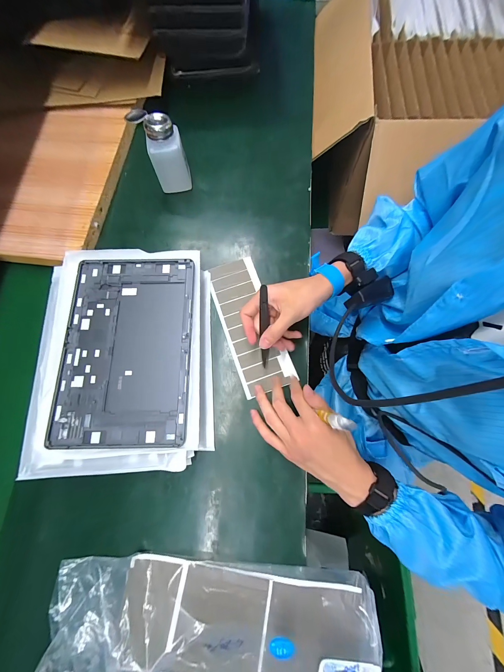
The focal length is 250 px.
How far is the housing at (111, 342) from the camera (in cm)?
34.1
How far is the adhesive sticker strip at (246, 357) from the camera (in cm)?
39.7
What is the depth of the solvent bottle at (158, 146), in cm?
42.0
